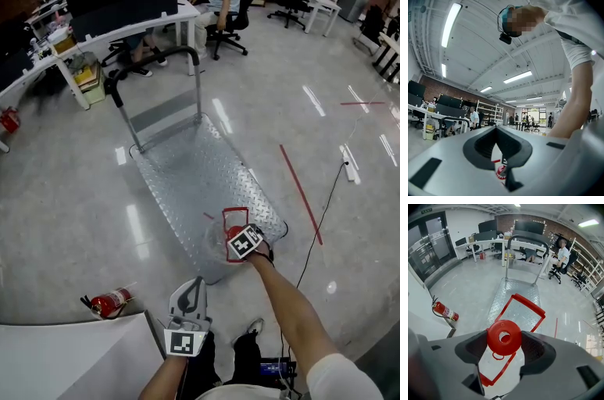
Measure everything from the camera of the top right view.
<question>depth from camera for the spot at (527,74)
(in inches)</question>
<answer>About 72.9in from the camera.</answer>
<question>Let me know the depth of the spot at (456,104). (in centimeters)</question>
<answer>I'd estimate 119.2cm.</answer>
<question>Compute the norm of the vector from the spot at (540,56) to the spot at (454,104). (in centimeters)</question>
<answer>approx 291.5cm</answer>
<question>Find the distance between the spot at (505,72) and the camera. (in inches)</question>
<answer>Maybe 93.1in.</answer>
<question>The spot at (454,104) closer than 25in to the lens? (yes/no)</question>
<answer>no</answer>
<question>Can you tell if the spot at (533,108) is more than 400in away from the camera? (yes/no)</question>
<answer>no</answer>
